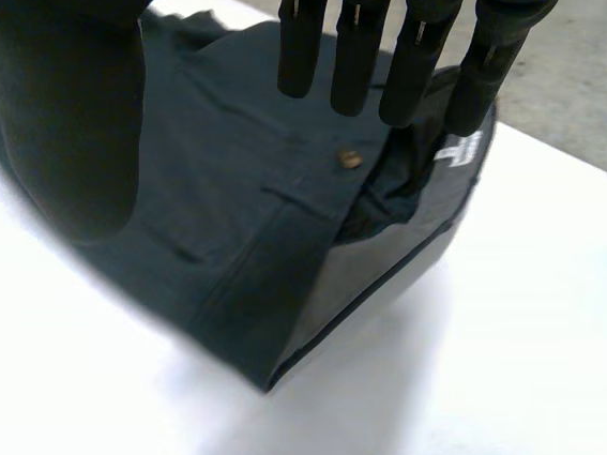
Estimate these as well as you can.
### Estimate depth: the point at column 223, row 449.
15.8 centimetres, roughly.

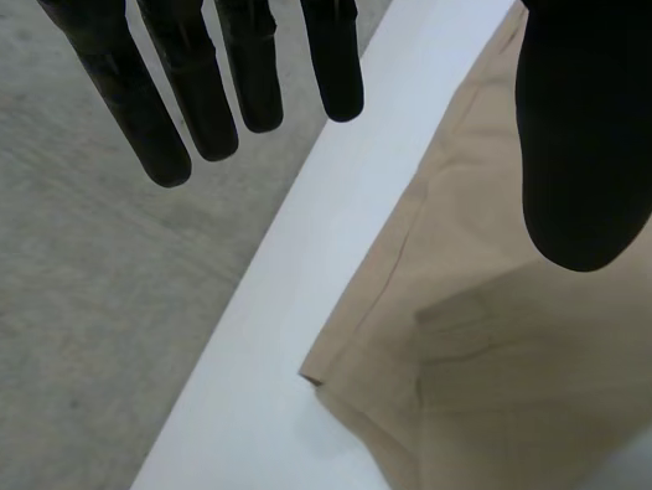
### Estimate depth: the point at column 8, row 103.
51.9 centimetres, roughly.

